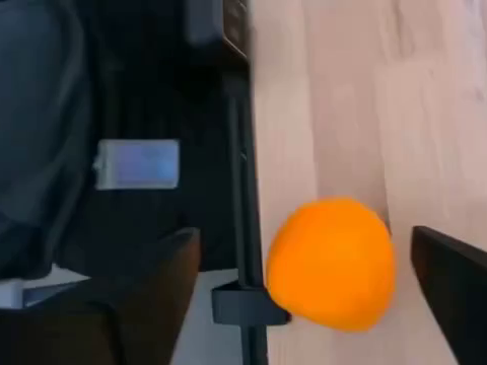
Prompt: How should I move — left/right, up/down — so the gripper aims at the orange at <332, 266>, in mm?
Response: Just 21 mm to the right and 48 mm down.

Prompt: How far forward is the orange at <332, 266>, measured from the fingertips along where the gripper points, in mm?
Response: 55 mm forward.

